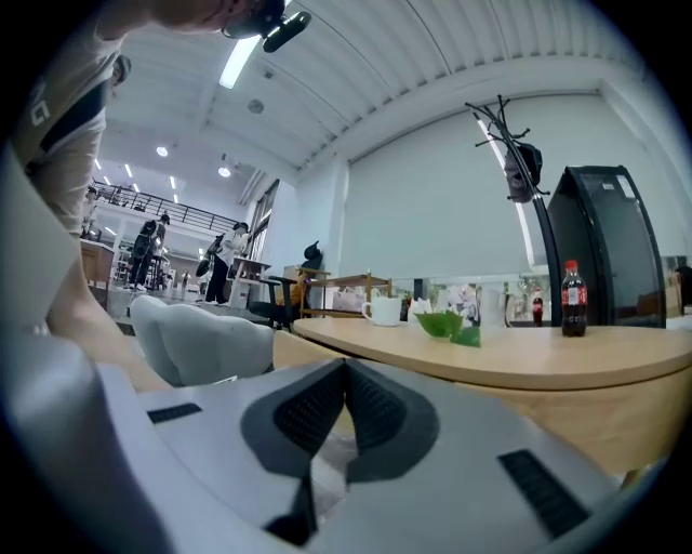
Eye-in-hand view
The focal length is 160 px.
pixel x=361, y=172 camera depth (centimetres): 200.4
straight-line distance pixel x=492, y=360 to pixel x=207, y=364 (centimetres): 96.4
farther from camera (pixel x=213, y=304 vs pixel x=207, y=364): pixel x=213, y=304
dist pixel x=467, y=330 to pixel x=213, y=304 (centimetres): 316.4
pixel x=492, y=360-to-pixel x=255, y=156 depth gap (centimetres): 206.6
